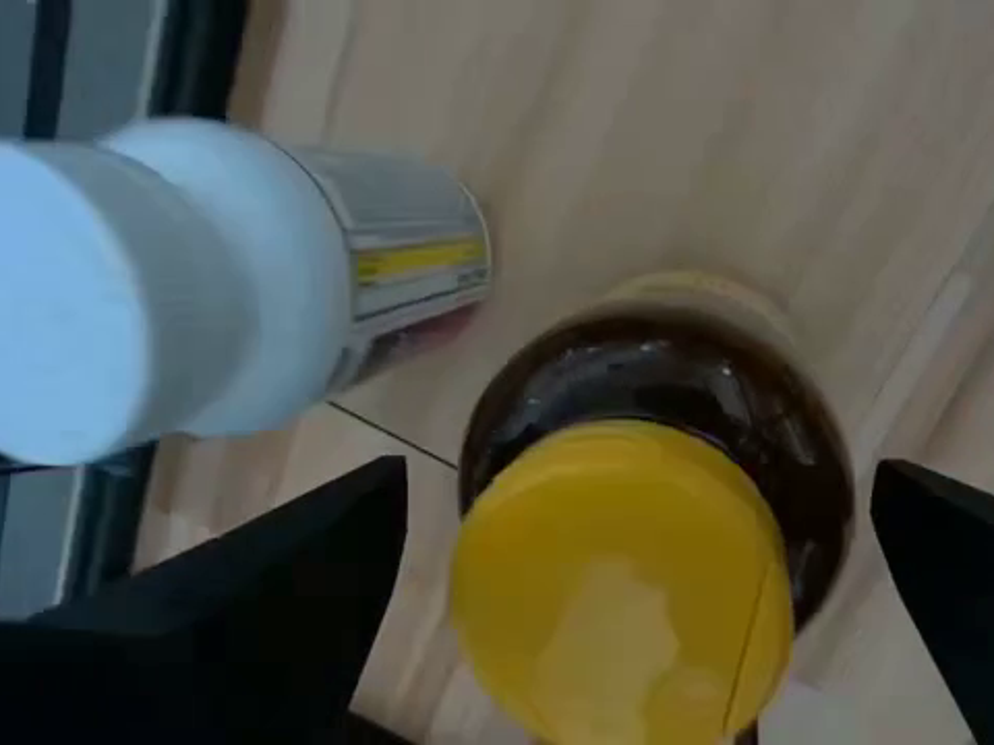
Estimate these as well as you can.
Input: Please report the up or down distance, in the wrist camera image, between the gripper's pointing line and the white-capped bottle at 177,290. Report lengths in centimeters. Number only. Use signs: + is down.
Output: -3.2
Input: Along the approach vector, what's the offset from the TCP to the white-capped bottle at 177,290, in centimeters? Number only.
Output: 0.8
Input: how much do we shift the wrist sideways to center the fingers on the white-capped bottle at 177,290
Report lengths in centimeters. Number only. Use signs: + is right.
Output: -7.7
